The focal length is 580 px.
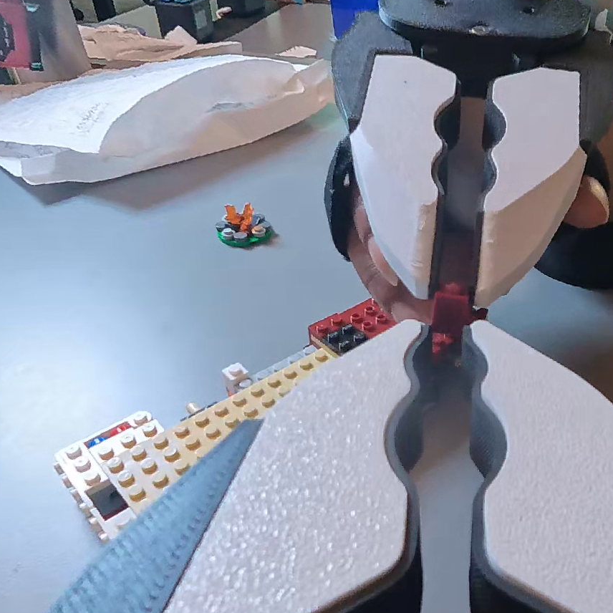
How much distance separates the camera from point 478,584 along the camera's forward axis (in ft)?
0.217

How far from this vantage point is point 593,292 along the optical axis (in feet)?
1.022

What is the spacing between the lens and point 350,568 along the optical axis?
0.069 m

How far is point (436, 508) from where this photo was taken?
21.0cm

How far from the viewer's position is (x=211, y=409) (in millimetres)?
242

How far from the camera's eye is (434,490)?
21.7cm

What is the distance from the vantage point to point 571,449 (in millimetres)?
80
